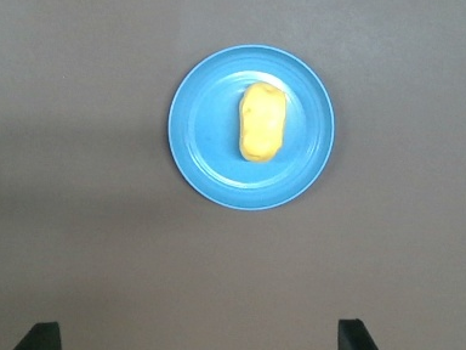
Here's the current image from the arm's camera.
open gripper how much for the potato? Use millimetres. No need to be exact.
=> 53 mm
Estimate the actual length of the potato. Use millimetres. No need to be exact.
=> 93 mm
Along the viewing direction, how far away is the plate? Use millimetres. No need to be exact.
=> 578 mm
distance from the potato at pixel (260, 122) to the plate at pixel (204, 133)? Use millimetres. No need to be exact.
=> 78 mm
